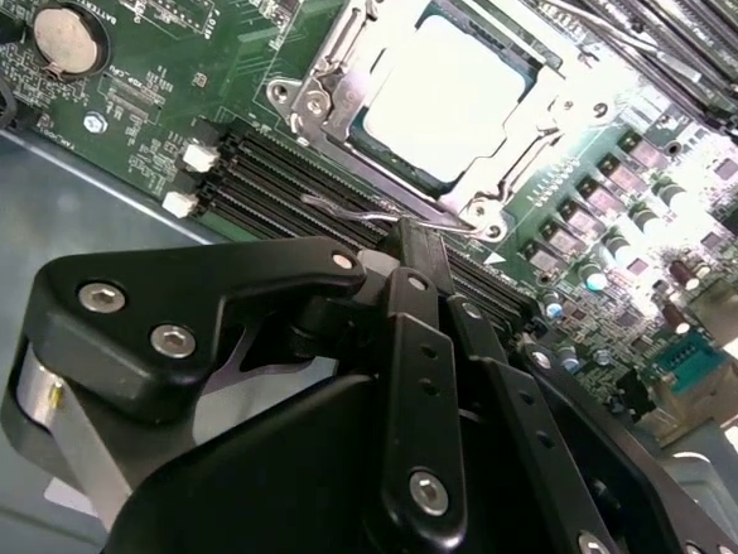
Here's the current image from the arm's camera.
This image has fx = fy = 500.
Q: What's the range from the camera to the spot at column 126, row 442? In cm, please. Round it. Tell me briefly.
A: Looks like 7 centimeters.
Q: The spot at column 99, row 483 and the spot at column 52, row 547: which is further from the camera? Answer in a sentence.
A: The spot at column 52, row 547 lies farther out.
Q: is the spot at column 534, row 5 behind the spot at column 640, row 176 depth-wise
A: No
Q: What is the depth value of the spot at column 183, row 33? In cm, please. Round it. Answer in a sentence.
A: That's 17 centimeters.
